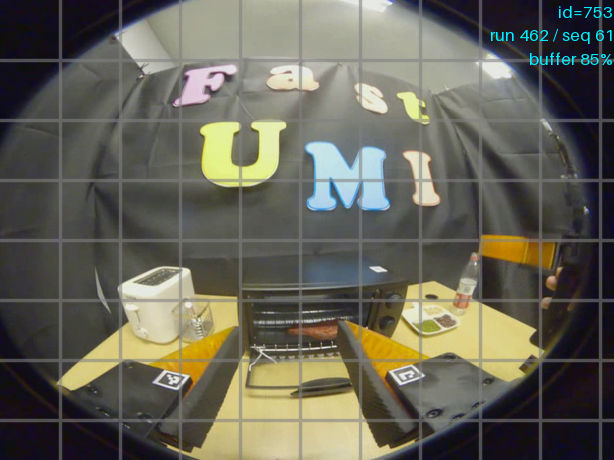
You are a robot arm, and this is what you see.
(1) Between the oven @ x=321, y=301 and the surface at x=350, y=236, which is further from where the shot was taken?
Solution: The surface at x=350, y=236.
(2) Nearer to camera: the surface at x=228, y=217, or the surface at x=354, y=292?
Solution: The surface at x=354, y=292.
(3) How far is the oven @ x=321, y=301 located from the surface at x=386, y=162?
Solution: 71.4 cm.
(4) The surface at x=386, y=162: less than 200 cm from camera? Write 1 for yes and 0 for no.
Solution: 1
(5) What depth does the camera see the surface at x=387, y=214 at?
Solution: 83.4 cm.
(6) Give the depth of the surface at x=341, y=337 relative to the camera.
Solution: 13.4 cm.
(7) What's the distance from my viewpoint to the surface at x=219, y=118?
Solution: 67.7 cm.
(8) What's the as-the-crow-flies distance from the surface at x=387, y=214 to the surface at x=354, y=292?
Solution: 56.4 cm.
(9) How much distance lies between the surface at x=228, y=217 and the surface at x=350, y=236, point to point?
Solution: 48.0 cm.
